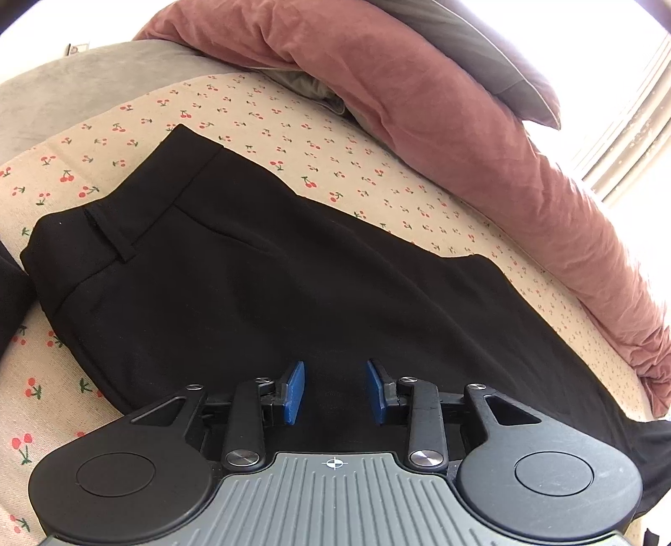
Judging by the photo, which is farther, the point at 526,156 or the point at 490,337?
the point at 526,156

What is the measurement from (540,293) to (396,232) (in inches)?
11.91

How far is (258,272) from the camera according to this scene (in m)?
0.19

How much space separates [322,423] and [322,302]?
0.251ft

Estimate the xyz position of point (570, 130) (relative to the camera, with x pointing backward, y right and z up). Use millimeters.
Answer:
(-1585, 1714, 1173)

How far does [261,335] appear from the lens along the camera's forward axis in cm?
17.0

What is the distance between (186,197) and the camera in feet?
0.62

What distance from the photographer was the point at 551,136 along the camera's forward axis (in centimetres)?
169.8

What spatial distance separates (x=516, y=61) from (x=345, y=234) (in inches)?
17.77

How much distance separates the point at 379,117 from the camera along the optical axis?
1.340 feet

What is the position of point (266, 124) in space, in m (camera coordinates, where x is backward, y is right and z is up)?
(-0.326, -0.082, 0.195)

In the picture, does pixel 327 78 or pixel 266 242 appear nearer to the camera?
pixel 266 242

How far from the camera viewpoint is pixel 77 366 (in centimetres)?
11.5

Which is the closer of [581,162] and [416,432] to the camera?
[416,432]

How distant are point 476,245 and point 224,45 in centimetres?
49.6

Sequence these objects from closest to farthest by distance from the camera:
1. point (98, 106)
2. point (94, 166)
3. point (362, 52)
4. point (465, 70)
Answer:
point (94, 166) < point (98, 106) < point (362, 52) < point (465, 70)

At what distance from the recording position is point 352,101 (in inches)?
15.80

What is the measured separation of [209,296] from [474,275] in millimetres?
253

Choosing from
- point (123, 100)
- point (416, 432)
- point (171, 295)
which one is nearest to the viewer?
point (416, 432)

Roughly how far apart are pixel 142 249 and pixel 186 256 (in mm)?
27

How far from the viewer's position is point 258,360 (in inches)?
6.32

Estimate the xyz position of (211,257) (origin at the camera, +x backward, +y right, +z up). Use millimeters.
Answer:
(-176, -74, 20)

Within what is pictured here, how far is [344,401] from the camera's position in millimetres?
169
